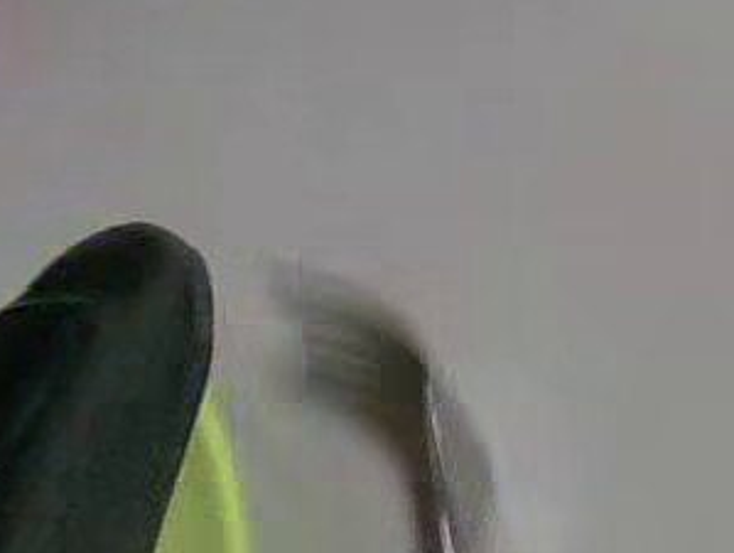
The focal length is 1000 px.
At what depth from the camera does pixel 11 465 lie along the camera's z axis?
66mm

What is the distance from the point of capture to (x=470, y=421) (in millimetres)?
143

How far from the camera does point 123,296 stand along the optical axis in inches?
3.28

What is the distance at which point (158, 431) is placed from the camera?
9.0 cm

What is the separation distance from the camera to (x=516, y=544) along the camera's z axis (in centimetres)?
12.6

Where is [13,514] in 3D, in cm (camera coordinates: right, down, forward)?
(-2.1, 1.4, 6.5)

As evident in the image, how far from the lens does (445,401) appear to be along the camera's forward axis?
14.3 centimetres

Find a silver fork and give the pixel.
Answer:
(438, 529)

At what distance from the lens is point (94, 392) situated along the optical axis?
0.247 ft

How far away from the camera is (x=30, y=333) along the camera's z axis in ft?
0.249

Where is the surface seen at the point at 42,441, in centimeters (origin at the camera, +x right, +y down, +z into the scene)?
(-2.1, 1.1, 6.9)
